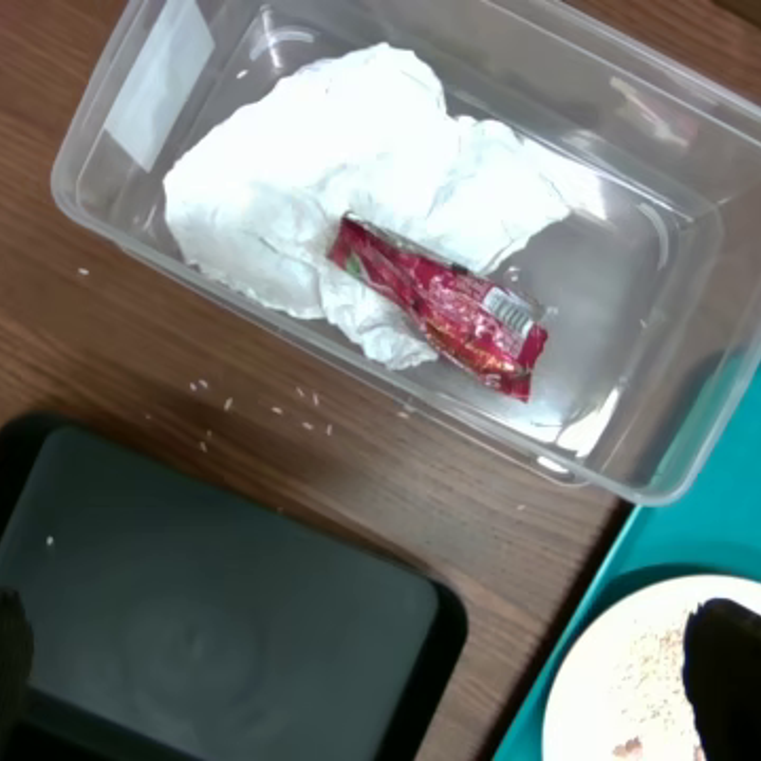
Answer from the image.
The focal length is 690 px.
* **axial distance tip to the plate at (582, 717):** 19.7 centimeters
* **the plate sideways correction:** 12.5 centimeters to the right
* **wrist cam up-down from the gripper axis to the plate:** 27.2 centimeters down
